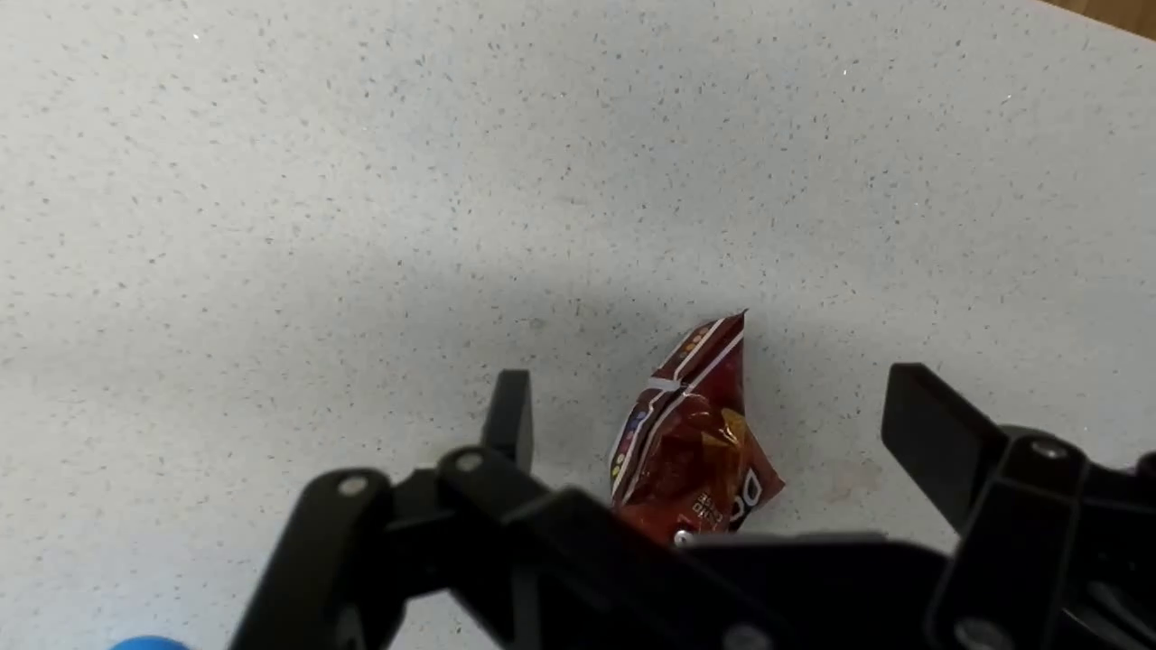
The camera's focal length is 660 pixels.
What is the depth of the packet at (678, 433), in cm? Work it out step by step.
Real size: about 7.0 cm
Endpoints: (612, 449), (746, 418)
Size in the image = sqrt((746 - 612)^2 + (449 - 418)^2) = 138 px
Depth = focal length * real size / size in the image = 660 * 7.0 / 138 = 33.5 cm
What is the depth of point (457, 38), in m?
0.317
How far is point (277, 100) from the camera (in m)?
0.315
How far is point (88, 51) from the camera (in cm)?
29.7
